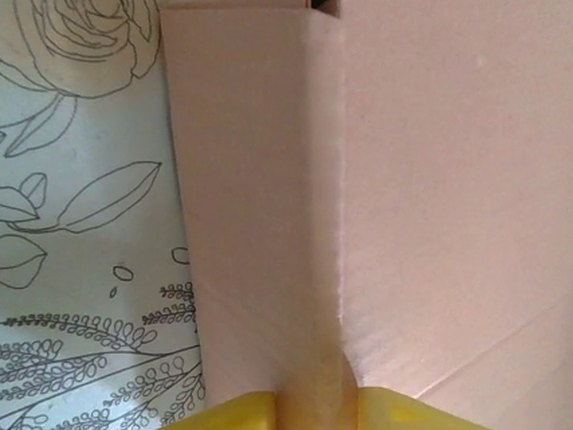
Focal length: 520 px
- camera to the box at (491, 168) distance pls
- About 0.093 m.
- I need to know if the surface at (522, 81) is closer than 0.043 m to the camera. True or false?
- False.
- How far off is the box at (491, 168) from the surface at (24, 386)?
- About 0.093 m.
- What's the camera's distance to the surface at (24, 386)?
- About 0.095 m.
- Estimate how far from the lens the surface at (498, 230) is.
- About 0.101 m.
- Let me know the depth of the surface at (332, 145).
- About 0.067 m.
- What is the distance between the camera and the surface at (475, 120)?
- About 0.086 m.
